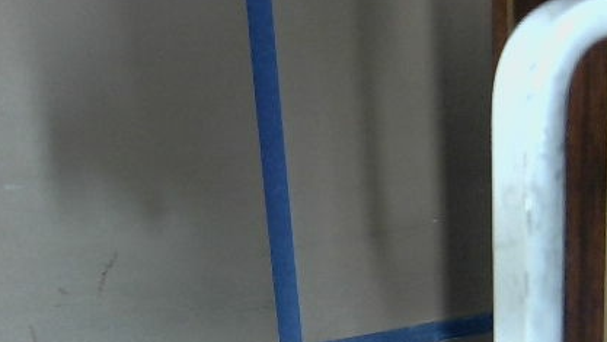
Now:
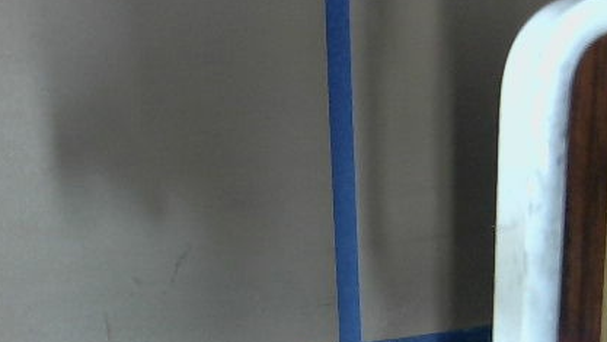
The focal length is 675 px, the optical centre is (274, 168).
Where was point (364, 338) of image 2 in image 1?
[306, 340]
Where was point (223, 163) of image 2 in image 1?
[147, 167]
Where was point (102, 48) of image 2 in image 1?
[11, 52]
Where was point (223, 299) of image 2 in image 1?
[155, 306]
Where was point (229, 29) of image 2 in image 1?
[145, 27]
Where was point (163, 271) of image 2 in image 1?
[90, 280]
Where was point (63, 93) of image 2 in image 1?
out of view
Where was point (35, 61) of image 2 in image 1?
out of view
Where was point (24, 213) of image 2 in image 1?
out of view
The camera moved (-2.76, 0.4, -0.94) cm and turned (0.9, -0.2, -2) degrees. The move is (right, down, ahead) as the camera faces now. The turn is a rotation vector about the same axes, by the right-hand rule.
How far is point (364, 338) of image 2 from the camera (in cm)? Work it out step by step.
Same point in image 1: (306, 340)
Lens distortion: small
With the camera's turn undone = (306, 340) rotated by (-0.9, 0.2, 2) degrees = (302, 352)
Shift in x = 302 - 364 = -62 px
Pixels from centre = 302 - 274 = 28 px
Depth = (focal length * move right - pixels from centre * move ahead) / shift = (675 * (-2.76) - 28 * (-0.94)) / (-62) = (-1863 - (-26.32)) / (-62) = -1836.68 / (-62) = 29.6 cm
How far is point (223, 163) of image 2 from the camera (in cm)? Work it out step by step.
Same point in image 1: (147, 167)
Lens distortion: small
With the camera's turn undone = (147, 167) rotated by (-0.9, 0.2, 2) degrees = (149, 173)
Shift in x = 149 - 223 = -74 px
Pixels from centre = 149 - 274 = -125 px
Depth = (focal length * move right - pixels from centre * move ahead) / shift = (675 * (-2.76) - (-125) * (-0.94)) / (-74) = (-1863 - 117.5) / (-74) = -1980.5 / (-74) = 26.8 cm
